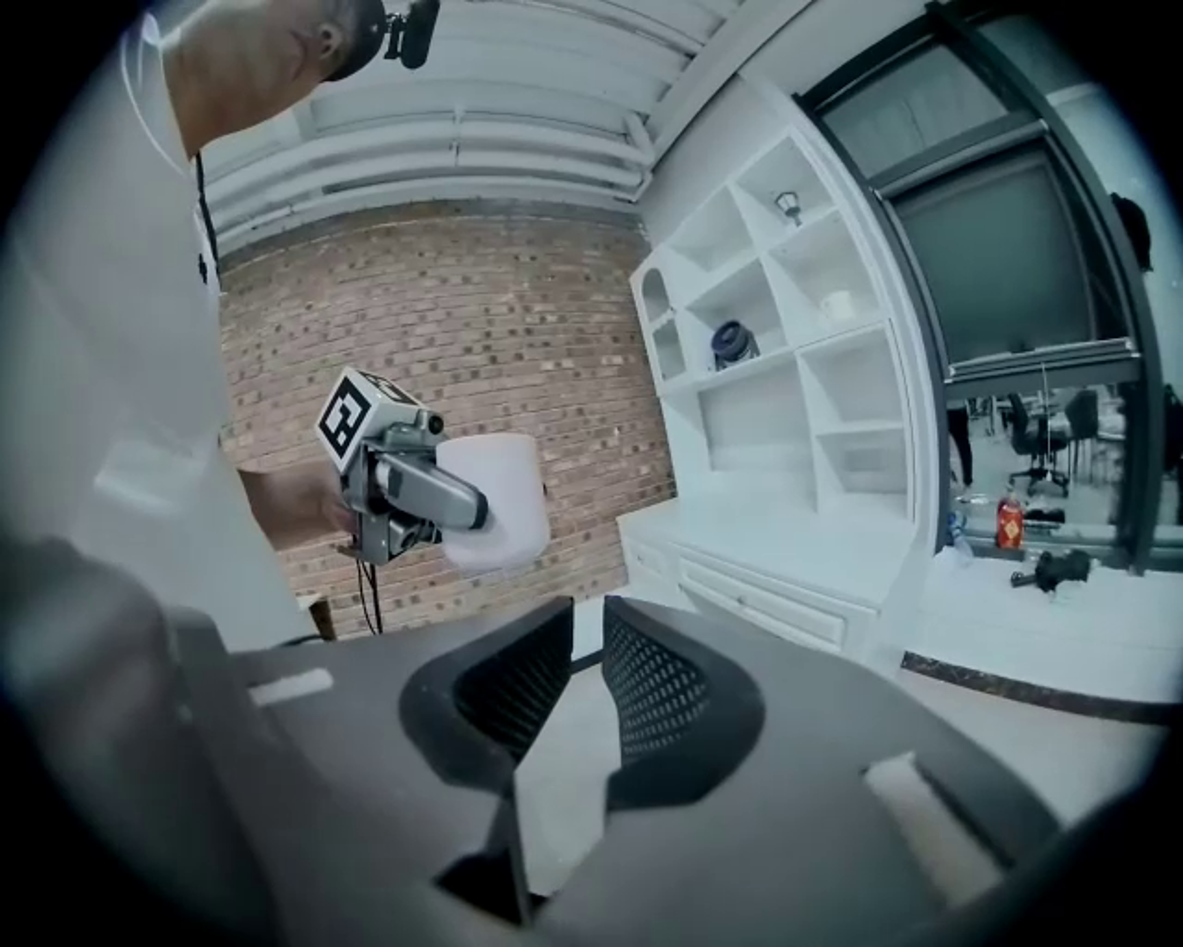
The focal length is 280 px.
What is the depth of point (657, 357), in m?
1.271
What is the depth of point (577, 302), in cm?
131.9
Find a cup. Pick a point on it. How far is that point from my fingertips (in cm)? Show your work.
Where the fingertips would meet: pixel (574, 595), depth ~ 10.7 cm
Cup: pixel (498, 504), depth ~ 16.4 cm
Forward = object depth - fingertip depth = 16.4 - 10.7 = 5.7 cm
Right of the fingertips ~ -5.0 cm
Down from the fingertips ~ -2.9 cm
Total distance = sqrt(forward**2 + right**2 + down**2) = sqrt(5.7**2 + (-5.0)**2 + (-2.9)**2) = 8.1 cm
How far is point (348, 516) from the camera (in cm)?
20.0
